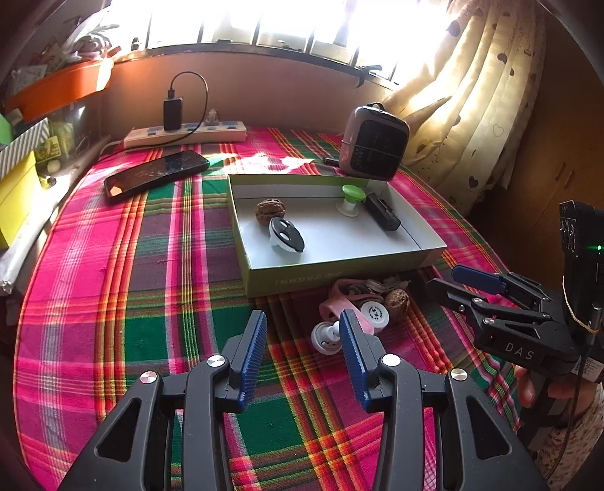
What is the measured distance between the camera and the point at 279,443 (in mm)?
113

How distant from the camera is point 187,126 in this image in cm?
38.1

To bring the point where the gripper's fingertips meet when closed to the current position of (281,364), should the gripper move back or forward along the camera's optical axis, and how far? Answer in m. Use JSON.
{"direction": "forward", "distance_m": 0.023}

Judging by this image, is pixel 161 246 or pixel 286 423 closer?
pixel 286 423

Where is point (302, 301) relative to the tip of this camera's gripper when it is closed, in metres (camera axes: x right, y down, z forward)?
(0.001, 0.003, 0.065)

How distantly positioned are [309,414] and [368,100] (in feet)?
2.401

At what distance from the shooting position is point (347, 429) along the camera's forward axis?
5.01 inches

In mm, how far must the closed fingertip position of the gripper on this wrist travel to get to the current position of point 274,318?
55

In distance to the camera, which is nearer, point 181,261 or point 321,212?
point 181,261

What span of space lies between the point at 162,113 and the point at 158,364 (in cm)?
57.6

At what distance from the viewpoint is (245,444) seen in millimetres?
108

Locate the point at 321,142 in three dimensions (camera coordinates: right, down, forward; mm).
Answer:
(47, -280, 521)

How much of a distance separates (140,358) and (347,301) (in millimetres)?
166

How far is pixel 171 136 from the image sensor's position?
34.7 centimetres

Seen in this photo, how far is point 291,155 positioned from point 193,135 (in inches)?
7.72

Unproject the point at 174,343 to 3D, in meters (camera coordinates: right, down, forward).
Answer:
(-0.093, 0.063, 0.143)

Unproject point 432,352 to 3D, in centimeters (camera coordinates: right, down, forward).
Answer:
(12.4, 9.2, 18.4)

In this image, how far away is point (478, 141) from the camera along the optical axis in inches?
24.31

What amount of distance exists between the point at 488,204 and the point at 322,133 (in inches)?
32.40

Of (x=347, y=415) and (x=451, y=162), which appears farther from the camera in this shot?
(x=451, y=162)

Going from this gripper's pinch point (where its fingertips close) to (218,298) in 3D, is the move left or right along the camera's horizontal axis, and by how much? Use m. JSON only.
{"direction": "left", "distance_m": 0.067}

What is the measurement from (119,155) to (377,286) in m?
0.481

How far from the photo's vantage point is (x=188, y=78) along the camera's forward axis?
0.386 metres

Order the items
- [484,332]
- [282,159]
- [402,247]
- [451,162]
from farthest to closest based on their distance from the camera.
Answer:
[451,162], [282,159], [402,247], [484,332]

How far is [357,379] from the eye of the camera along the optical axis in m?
0.076

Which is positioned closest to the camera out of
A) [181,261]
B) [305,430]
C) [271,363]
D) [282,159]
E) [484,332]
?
[484,332]

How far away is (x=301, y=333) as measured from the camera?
0.175m
